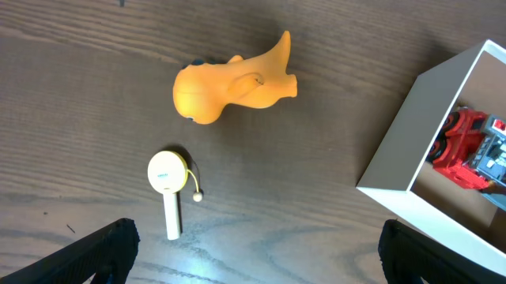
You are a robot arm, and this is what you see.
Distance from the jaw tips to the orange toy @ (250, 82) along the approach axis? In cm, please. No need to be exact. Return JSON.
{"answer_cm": 19}

